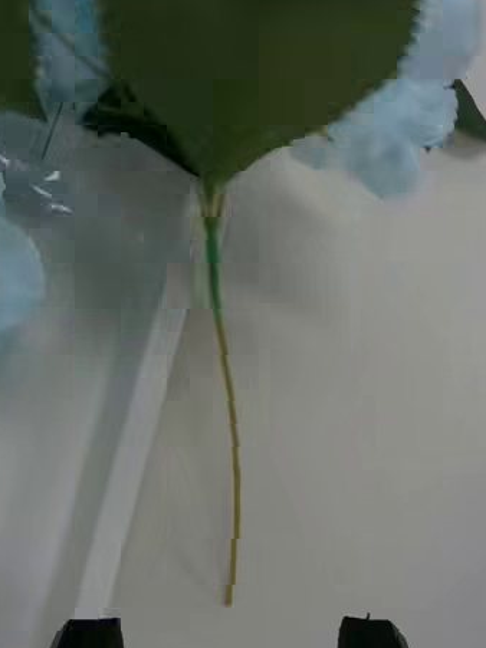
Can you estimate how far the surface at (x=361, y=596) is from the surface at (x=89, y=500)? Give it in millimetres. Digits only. 168
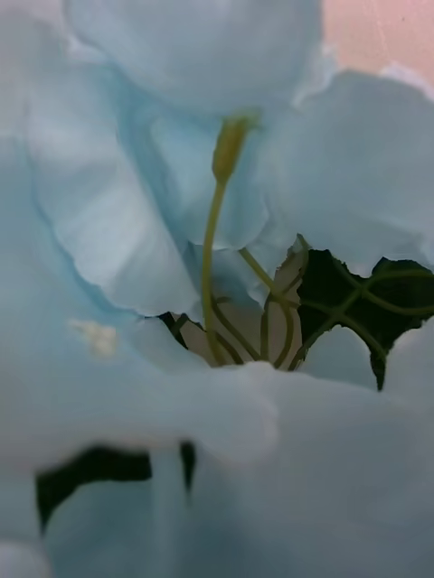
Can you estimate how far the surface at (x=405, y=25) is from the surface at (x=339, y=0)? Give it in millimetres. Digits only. 23
